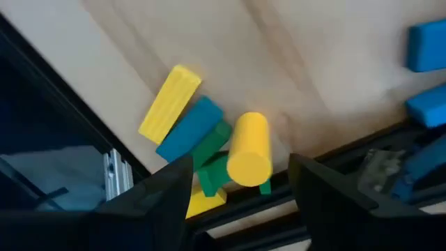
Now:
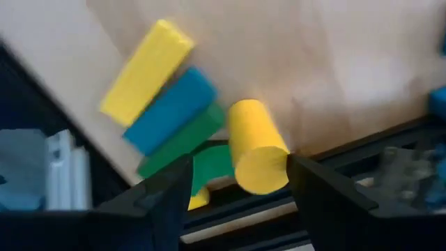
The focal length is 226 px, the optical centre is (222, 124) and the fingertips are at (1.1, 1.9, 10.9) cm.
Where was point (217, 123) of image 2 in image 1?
[224, 137]
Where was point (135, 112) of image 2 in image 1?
[163, 133]
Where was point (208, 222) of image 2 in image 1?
[226, 219]
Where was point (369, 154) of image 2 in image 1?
[356, 155]
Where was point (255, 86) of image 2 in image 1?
[253, 105]
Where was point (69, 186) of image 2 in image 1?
[119, 190]
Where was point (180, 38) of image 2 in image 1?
[190, 78]
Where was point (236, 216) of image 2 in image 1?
[250, 212]
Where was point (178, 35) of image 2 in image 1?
[189, 75]
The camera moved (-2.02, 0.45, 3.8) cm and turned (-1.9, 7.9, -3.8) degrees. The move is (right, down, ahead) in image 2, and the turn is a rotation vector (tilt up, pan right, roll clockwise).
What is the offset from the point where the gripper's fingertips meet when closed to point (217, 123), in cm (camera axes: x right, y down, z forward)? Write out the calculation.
In image 1: (224, 137)
Lens distortion: small
Corrected for the turn = (224, 137) rotated by (1.9, -7.9, 3.8) degrees = (192, 129)
Shift in x = 192 - 217 = -25 px
Pixels from centre = 192 - 222 = -30 px
Depth = (focal length · move right - pixels from centre · move ahead) / shift = (226 · (-2.02) - (-30) · 3.8) / (-25) = (-456.52 - (-114)) / (-25) = -342.52 / (-25) = 13.7 cm
Right of the camera = (x - centre x) · depth / focal length = (217 - 222) · 13.7 / 226 = -0.3 cm
Down from the camera = (y - centre y) · depth / focal length = (123 - 124) · 13.7 / 226 = -0.1 cm
From the fingertips = (right, down, depth) - fingertips = (-0.3, -0.1, 13.7) - (1.1, 1.9, 10.9) = (-1.4, -2.0, 2.8) cm
Is that point where the fingertips would close? no
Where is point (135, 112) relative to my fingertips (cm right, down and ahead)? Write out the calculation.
In image 1: (163, 133)
Lens distortion: small
Corrected for the turn = (163, 133) rotated by (1.9, -7.9, 3.8) degrees = (128, 121)
Shift in y = 121 - 112 = 9 px, too small to triangulate
Depth by eye ≈ 13.8 cm
Right of the camera = (x - centre x) · depth / focal length = (135 - 222) · 13.8 / 226 = -5.3 cm
Down from the camera = (y - centre y) · depth / focal length = (112 - 124) · 13.8 / 226 = -0.7 cm
From the fingertips = (right, down, depth) - fingertips = (-5.3, -0.7, 13.8) - (1.1, 1.9, 10.9) = (-6.4, -2.6, 2.9) cm
Is that point where the fingertips would close? no
